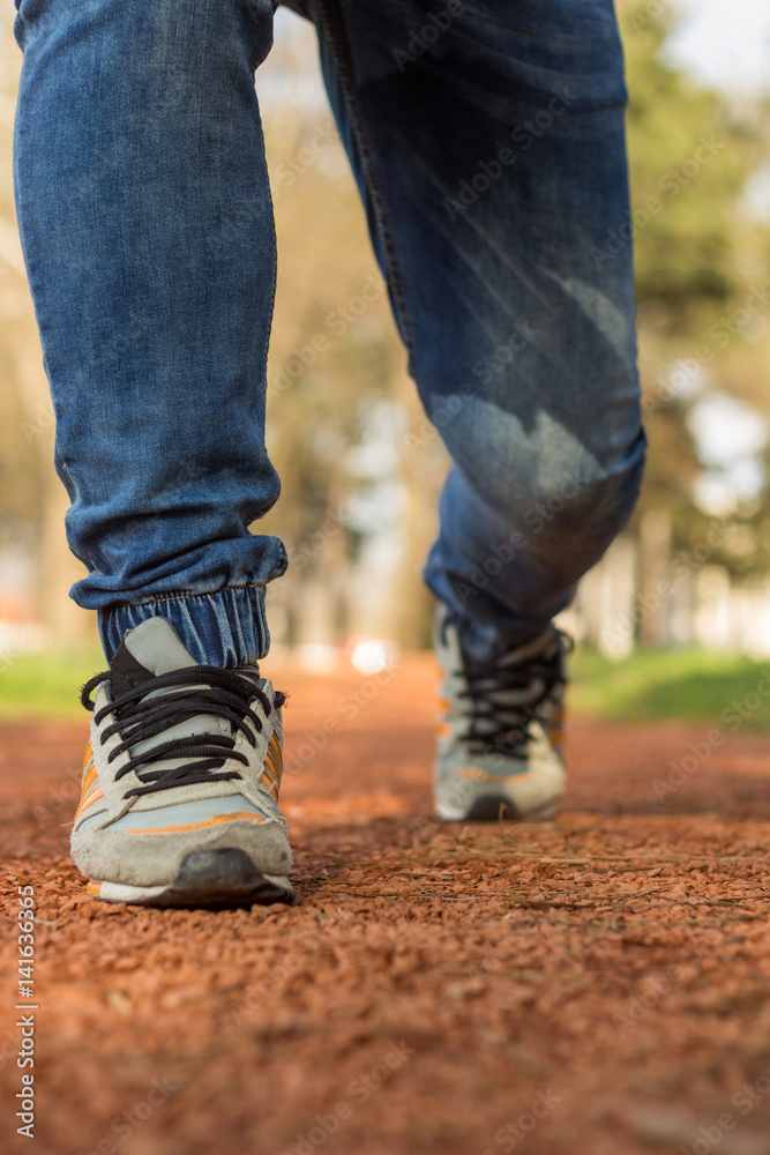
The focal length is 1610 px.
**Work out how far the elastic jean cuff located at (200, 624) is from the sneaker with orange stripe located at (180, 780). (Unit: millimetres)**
around 86 mm

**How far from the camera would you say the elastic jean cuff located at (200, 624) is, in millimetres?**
around 869 mm

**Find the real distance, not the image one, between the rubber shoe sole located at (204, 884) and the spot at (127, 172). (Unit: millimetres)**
around 375 mm

